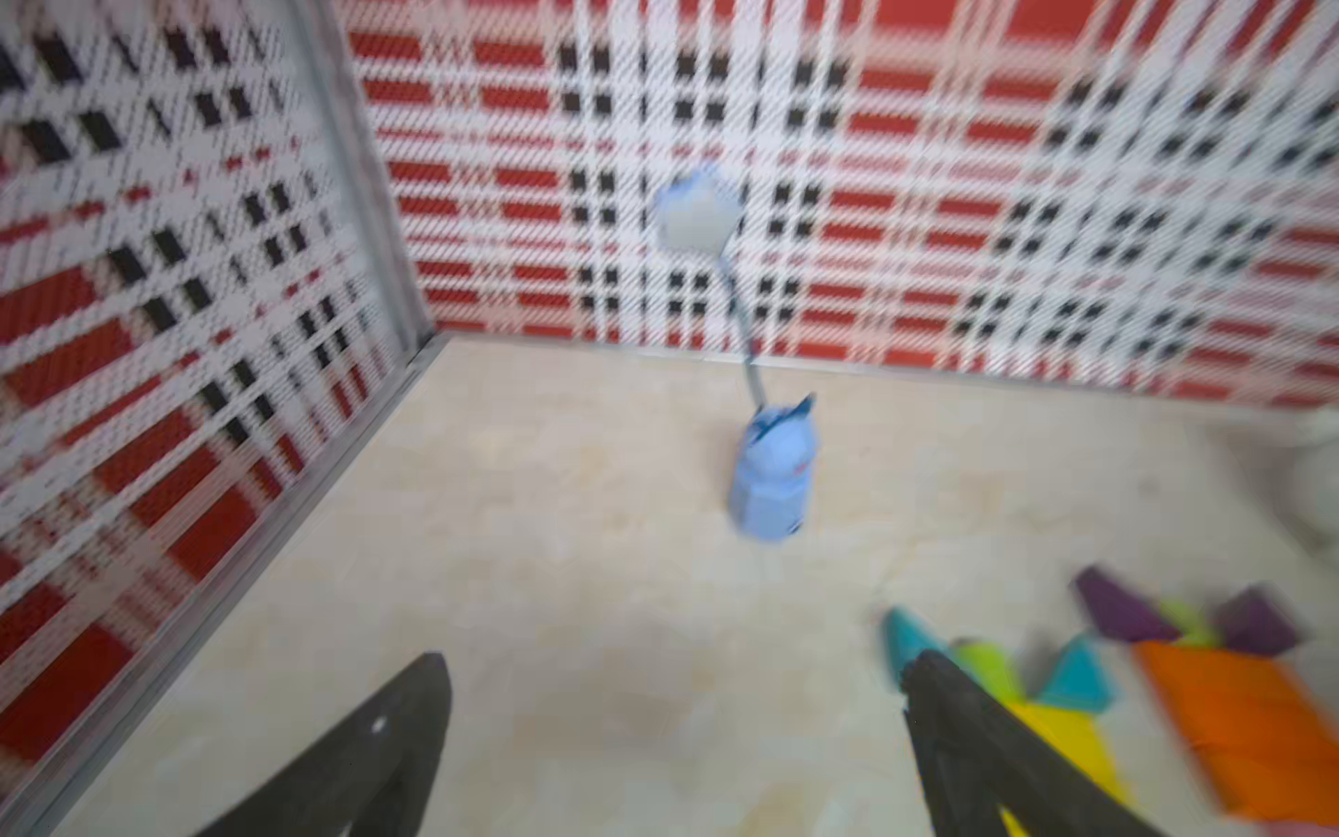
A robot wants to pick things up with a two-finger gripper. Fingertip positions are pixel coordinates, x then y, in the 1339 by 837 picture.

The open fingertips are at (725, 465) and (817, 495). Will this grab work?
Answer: No

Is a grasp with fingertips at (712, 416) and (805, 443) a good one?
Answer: No

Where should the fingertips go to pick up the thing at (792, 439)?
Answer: [[728, 440], [826, 467]]

